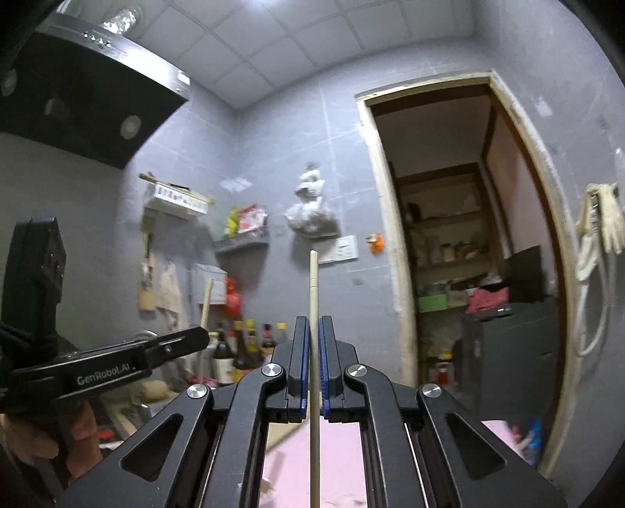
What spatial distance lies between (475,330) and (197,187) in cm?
155.9

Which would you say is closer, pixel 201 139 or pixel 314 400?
pixel 314 400

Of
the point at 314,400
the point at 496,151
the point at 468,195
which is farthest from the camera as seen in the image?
the point at 468,195

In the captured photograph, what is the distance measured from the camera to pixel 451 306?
1.656 metres

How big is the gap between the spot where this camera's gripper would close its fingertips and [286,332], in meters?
0.855

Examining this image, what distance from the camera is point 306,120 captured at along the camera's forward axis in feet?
3.432

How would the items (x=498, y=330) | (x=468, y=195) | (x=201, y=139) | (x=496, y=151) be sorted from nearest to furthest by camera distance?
(x=498, y=330), (x=201, y=139), (x=496, y=151), (x=468, y=195)

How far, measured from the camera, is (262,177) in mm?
1123

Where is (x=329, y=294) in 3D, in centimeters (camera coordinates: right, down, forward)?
(7.3, 12.3, 88.1)

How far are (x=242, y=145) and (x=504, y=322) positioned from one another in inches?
65.46

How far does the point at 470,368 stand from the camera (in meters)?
1.048

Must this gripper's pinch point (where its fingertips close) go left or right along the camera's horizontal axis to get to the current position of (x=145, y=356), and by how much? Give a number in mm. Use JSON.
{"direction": "left", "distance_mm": 89}

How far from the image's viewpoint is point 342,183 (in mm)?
916

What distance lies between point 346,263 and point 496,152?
148.7 centimetres

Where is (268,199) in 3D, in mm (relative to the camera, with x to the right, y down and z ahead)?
(-192, -286, 1081)

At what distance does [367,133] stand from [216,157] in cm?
77.6

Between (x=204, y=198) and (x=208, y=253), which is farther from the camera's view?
(x=208, y=253)

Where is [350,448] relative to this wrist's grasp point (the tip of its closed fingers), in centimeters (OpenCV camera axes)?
(8.0, 33.7, 23.9)

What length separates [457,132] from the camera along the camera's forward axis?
1.557m

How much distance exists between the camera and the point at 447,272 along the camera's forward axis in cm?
178.4

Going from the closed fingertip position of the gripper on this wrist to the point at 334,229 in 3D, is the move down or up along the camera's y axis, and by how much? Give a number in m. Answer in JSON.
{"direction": "up", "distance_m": 0.153}

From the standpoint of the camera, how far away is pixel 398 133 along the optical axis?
1.703 metres

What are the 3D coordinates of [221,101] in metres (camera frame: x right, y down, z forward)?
(-0.552, -0.990, 1.182)

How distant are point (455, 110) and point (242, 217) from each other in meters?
1.756

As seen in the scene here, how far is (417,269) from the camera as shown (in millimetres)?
1907

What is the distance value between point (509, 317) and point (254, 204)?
133.4cm
